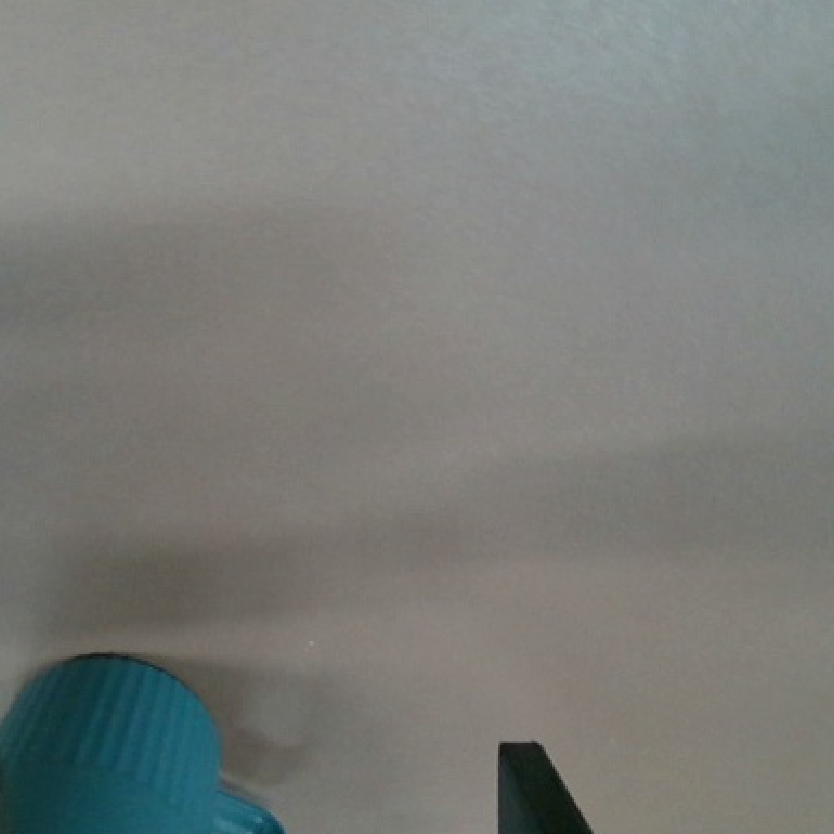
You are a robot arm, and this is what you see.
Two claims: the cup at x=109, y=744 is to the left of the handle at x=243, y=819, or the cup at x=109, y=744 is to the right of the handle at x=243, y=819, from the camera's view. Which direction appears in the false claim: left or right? Right.
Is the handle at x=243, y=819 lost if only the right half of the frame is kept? Yes.
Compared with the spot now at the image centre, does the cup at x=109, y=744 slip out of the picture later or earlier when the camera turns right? Earlier.
